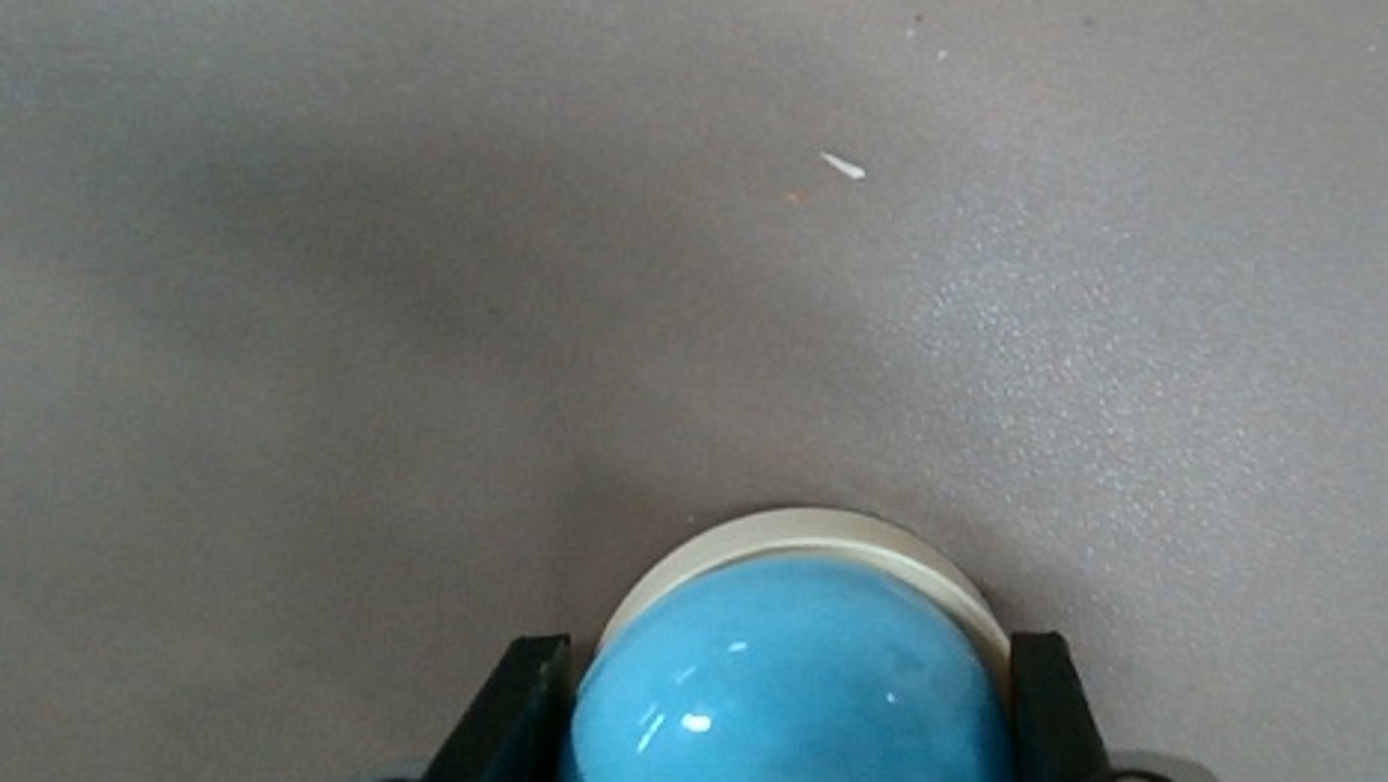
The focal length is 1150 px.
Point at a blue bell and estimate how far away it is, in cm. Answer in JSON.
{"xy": [774, 768], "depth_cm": 12.4}
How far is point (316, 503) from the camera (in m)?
0.15
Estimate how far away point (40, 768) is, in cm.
15.0
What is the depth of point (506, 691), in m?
0.14
